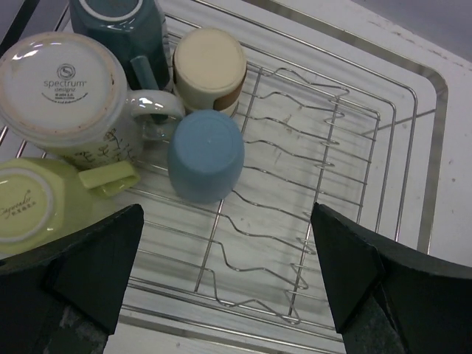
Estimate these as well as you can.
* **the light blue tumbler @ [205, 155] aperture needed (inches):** 2.4
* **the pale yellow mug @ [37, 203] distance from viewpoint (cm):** 18.3
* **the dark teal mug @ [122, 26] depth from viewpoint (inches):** 8.6
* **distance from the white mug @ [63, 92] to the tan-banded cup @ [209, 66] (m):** 0.117
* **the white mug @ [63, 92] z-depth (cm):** 19.4
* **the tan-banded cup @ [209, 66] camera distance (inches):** 9.9
